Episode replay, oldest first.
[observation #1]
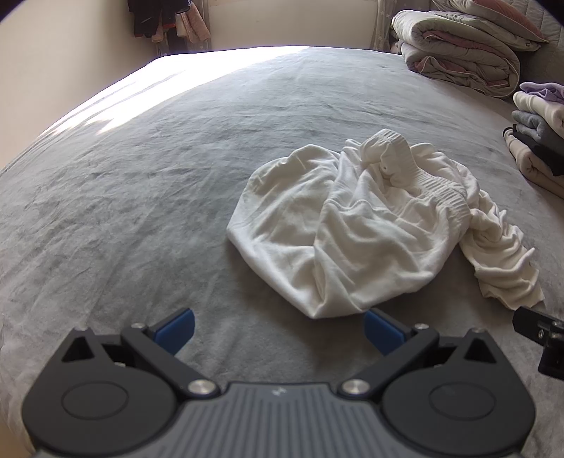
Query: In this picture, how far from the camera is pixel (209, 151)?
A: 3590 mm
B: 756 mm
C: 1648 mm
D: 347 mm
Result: D
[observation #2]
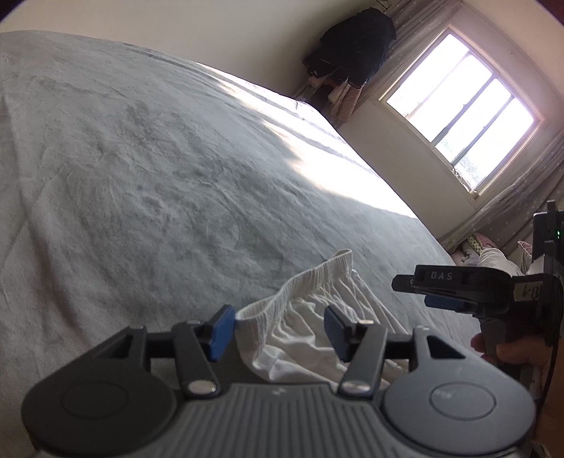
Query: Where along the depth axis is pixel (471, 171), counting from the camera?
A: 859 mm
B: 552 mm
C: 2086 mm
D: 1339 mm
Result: C
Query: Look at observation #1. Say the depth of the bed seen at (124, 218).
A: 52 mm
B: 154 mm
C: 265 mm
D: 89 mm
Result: C
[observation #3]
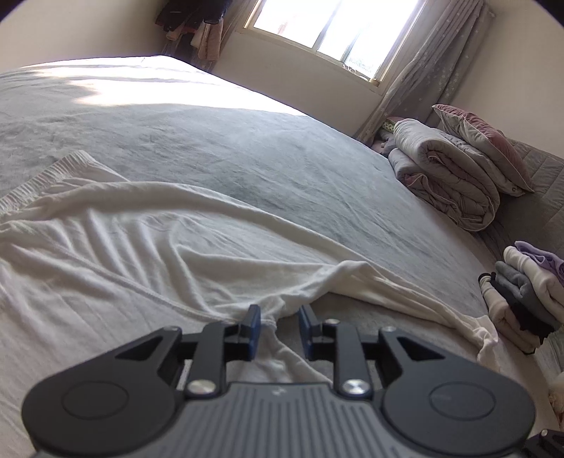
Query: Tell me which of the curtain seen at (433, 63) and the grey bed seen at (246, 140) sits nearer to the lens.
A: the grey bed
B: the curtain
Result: A
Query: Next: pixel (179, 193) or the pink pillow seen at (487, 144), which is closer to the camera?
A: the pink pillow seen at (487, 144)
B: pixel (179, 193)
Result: B
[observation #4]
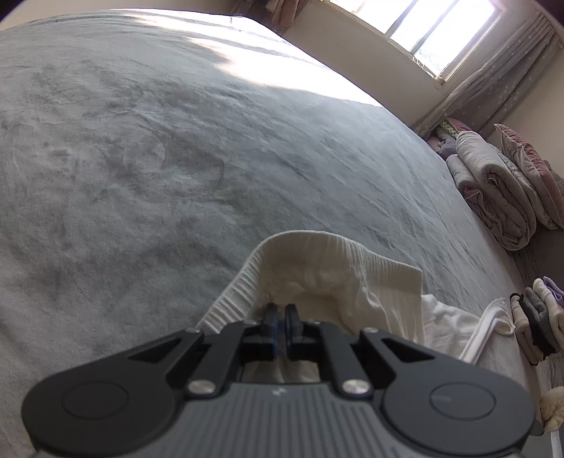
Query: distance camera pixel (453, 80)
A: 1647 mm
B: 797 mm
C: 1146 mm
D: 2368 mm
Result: A
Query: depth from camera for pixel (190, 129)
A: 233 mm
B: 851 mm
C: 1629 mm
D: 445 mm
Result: A
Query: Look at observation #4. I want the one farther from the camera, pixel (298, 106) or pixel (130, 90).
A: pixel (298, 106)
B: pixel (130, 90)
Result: A
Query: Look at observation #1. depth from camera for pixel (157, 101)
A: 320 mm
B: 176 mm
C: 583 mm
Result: C
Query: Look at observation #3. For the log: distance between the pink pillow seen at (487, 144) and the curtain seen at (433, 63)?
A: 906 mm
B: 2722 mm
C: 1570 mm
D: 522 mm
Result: C
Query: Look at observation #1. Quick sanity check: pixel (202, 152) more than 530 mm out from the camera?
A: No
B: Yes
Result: A
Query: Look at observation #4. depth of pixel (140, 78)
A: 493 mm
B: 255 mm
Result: B
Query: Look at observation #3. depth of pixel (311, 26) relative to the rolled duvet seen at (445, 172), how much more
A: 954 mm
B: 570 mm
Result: A
